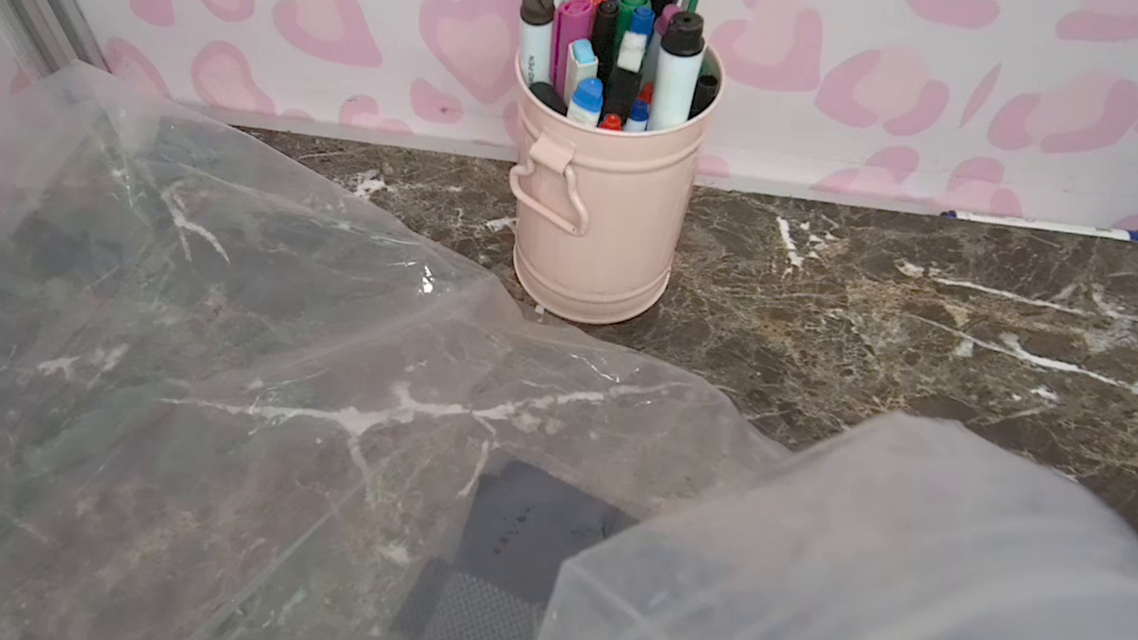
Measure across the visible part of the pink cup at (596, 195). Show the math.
Physical size ≈ 8.3 cm
Endpoints: (514, 195), (689, 195)
Apparent size = 689 - 514 = 175 px
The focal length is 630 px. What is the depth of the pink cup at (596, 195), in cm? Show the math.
Distance from the camera = focal length * physical size / apparent size = 630 * 8.3 / 175 = 29.9 cm
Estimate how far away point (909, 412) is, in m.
0.322
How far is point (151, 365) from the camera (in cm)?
32.8
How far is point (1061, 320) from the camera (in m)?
0.359
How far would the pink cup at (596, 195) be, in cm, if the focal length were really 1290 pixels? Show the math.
Distance from the camera = focal length * physical size / apparent size = 1290 * 8.3 / 175 = 61.2 cm
